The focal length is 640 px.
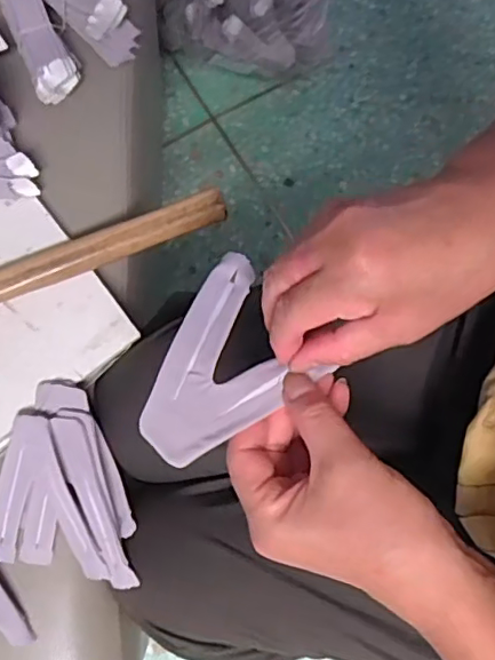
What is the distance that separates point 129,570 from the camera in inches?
17.08

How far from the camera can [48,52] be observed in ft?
1.689

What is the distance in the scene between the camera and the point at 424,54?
1069mm

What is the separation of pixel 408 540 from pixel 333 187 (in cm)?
79.5

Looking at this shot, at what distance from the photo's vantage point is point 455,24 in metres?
1.090

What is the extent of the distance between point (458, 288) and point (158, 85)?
0.827 metres

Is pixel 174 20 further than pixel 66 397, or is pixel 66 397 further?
pixel 174 20

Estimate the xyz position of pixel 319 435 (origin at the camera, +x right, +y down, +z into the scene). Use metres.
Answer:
(0.032, 0.048, 0.291)

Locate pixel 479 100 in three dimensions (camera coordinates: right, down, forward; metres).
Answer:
(0.362, -0.361, 1.060)

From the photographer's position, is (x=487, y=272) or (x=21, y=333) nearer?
(x=487, y=272)

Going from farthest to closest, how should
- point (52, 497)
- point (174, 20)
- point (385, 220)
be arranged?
point (174, 20)
point (52, 497)
point (385, 220)

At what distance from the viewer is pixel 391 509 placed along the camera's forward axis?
271mm

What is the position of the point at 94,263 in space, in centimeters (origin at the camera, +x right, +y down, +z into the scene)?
(-12.1, -5.1, 49.1)

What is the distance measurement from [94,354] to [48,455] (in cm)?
8.7

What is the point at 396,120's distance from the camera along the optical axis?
1032mm

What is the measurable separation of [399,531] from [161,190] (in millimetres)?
768

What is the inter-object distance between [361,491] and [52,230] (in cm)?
34.3

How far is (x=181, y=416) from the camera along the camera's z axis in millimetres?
302

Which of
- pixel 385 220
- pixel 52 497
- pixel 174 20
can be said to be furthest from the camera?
pixel 174 20

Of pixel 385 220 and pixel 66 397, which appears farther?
pixel 66 397

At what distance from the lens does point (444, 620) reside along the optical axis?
0.267 m

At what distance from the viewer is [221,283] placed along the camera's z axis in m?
0.351

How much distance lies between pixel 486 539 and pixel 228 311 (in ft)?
0.696
